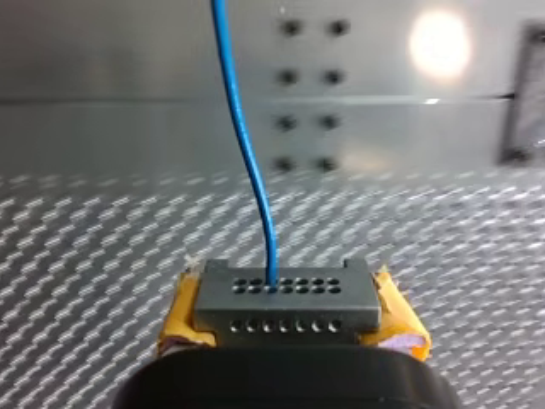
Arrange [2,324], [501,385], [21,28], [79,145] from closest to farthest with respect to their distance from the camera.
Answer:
1. [21,28]
2. [79,145]
3. [2,324]
4. [501,385]

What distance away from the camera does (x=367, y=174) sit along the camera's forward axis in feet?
1.232

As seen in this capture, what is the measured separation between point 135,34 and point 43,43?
5.9cm

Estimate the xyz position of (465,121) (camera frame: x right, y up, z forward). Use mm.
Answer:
(137, 59, 366)

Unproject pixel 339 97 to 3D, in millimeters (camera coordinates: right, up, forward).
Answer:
(46, 73, 356)

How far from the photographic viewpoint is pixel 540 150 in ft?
1.218

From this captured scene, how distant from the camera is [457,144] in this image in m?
0.371

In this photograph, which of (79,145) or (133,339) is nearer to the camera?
(79,145)

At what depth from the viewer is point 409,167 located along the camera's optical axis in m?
0.375

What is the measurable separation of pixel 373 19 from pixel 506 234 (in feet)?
0.636

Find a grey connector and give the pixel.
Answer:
[286, 302]

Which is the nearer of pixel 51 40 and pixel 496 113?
pixel 51 40

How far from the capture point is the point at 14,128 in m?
0.352

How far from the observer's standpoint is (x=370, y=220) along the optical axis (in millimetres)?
389

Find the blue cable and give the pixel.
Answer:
(242,145)

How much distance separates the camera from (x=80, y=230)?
1.243 ft

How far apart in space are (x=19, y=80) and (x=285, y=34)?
17.7cm

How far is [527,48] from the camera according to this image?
0.349 m

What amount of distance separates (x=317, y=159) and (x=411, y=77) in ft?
0.276
